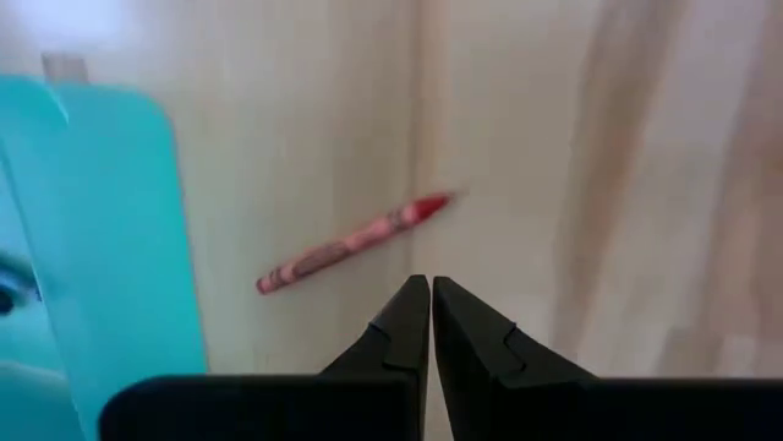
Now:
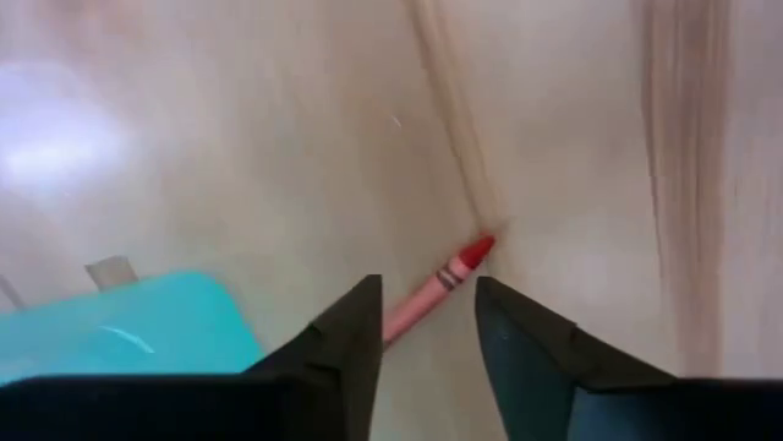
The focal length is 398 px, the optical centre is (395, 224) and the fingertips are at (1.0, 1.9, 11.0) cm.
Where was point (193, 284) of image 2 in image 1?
[140, 107]
